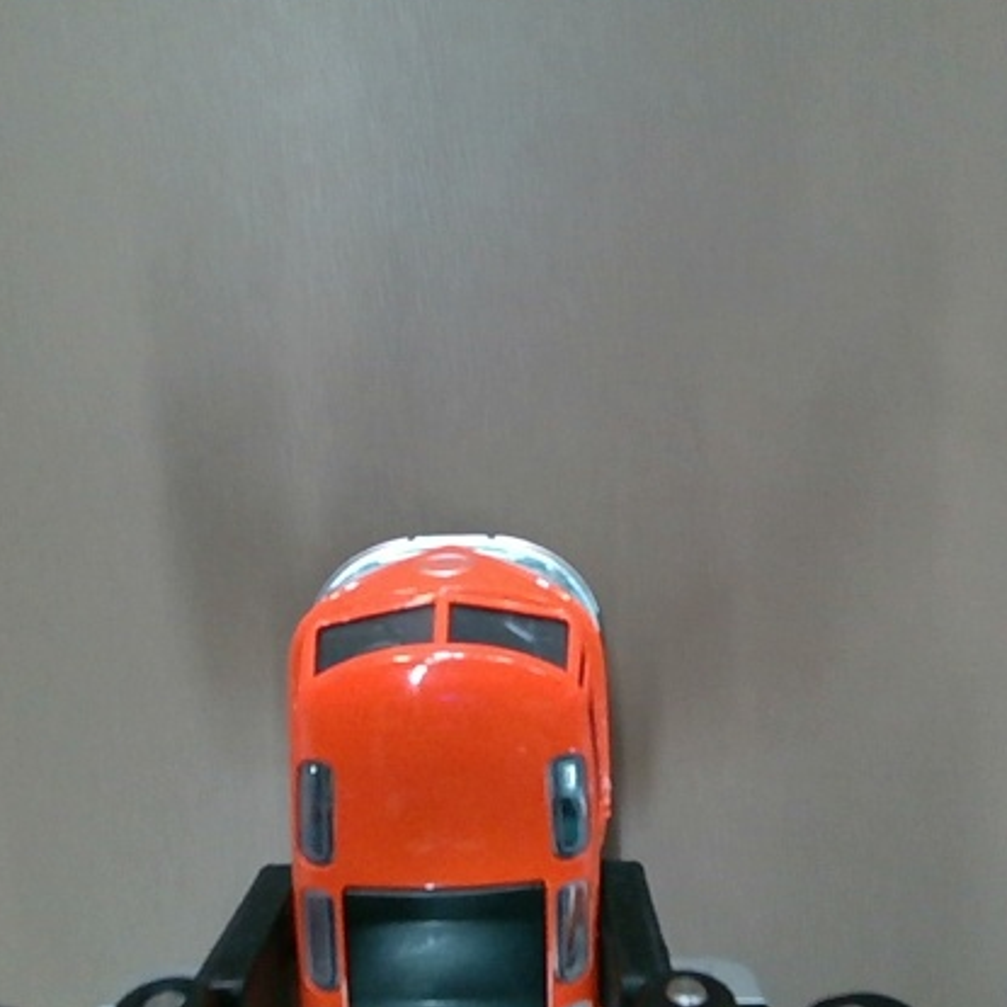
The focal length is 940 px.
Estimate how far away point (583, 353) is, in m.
0.168
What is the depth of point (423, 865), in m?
0.124
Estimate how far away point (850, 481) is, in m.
0.171
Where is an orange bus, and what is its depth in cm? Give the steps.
Position in the image: (447, 673)
Edge pixels: (294, 832), (605, 832)
Span in pixels = 605 - 294 = 311 px
Physical span ≈ 4.3 cm
Distance from the camera = focal length * physical span / span in pixels = 940 * 4.3 / 311 = 13.0 cm
